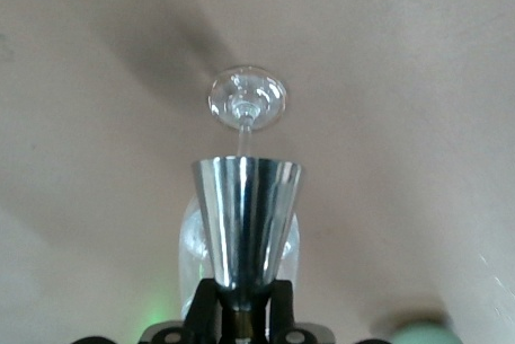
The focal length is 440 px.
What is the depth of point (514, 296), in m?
0.647
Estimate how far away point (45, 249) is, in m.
0.548
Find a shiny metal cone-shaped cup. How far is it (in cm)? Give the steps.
Location: (247, 194)
Opposite edges: (247, 157), (247, 310)
Size in pixels = 310 - 157 = 153 px
Physical size ~ 4.9 cm
Depth = focal length * physical size / size in pixels = 440 * 4.9 / 153 = 14.1 cm
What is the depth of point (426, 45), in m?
0.346
